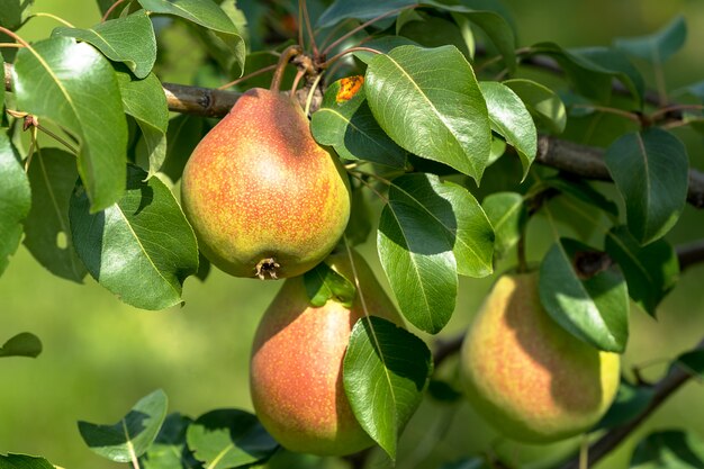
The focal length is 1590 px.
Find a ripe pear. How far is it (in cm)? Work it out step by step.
Location: (310, 364)
Opposite edges: (295, 450), (335, 254)
Apparent size = √((335 − 295)² + (450 − 254)²) = 200 px
Physical size ≈ 9.1 cm
Depth = focal length × physical size ÷ apparent size = 1590 × 9.1 ÷ 200 = 72.3 cm
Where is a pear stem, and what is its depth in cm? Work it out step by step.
Location: (282, 65)
Opposite edges: (271, 90), (295, 45)
Apparent size = √((295 − 271)² + (90 − 45)²) = 51 px
Physical size ≈ 2.3 cm
Depth = focal length × physical size ÷ apparent size = 1590 × 2.3 ÷ 51 = 71.7 cm
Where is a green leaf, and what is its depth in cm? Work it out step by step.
Location: (78, 109)
Opposite edges: (42, 42), (120, 195)
Apparent size = √((120 − 42)² + (195 − 42)²) = 172 px
Physical size ≈ 6.5 cm
Depth = focal length × physical size ÷ apparent size = 1590 × 6.5 ÷ 172 = 60.1 cm
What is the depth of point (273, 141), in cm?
66.9
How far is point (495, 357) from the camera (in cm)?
81.3
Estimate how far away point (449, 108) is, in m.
0.650
